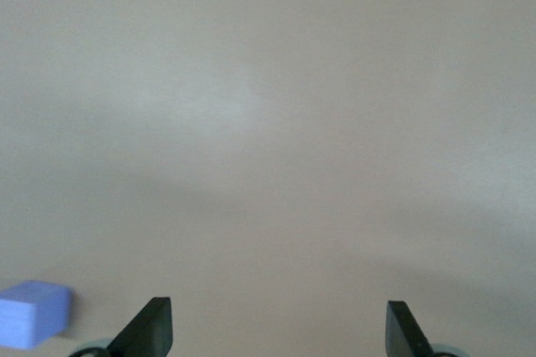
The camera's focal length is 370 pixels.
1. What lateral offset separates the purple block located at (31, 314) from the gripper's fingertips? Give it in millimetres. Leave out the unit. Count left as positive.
319
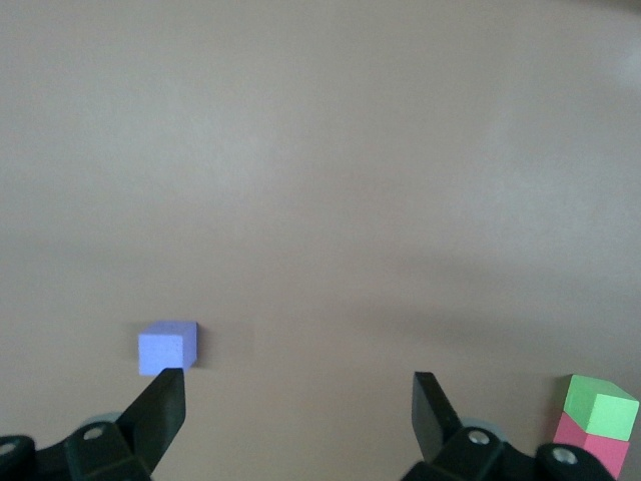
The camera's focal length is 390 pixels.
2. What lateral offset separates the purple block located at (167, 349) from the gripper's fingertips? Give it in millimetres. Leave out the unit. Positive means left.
206
